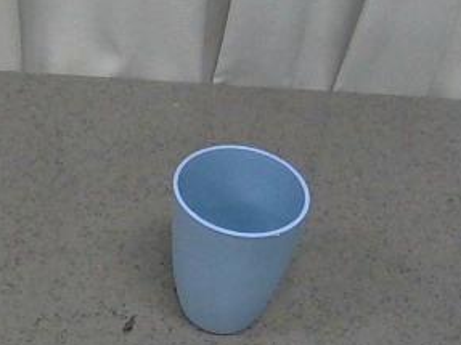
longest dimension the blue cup 11.5 cm
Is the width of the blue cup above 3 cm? yep
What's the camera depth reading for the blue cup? 34.3 cm
